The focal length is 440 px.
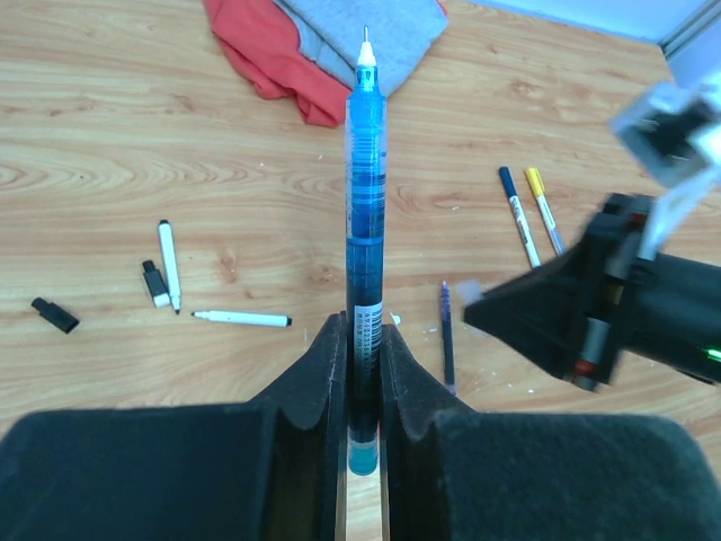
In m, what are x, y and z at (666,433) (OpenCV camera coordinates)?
(0.023, 0.012, 0.033)

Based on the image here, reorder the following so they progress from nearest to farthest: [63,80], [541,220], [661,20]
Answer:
[63,80]
[541,220]
[661,20]

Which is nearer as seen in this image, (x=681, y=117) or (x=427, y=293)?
(x=681, y=117)

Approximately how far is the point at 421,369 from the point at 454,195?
0.445m

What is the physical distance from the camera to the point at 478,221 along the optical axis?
0.518 metres

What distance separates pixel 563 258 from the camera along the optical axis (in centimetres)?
23.8

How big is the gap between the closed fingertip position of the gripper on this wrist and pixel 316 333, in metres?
0.266

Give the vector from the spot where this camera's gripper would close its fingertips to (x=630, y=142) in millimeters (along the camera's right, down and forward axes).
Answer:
(118, -77, 45)

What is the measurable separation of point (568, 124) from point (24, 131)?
25.71 inches

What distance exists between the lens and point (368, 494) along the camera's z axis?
376 mm

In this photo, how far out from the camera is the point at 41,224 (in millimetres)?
361

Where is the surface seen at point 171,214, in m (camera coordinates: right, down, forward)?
(-0.179, -0.055, 0.401)

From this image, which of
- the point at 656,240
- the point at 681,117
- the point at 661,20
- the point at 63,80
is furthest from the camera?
the point at 661,20

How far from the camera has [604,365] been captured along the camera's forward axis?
234 mm

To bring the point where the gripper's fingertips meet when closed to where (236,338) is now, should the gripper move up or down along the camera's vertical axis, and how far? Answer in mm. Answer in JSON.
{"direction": "down", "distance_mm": 37}

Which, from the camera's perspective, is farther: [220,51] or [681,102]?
[220,51]

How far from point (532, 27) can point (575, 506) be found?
2.662ft

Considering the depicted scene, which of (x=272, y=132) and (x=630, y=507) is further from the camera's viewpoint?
(x=272, y=132)

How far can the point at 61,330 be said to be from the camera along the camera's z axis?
33.7 cm

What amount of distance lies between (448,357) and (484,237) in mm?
157

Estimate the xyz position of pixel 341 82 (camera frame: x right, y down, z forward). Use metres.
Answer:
(-0.029, -0.214, 0.491)

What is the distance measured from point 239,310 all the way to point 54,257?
0.504 feet

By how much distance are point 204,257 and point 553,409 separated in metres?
0.387

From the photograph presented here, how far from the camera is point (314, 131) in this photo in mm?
484

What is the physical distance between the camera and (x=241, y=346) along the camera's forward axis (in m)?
0.382

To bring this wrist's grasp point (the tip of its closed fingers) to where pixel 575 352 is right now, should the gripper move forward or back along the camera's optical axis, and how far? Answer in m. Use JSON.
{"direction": "forward", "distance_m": 0.095}

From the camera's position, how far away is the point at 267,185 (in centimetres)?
44.3
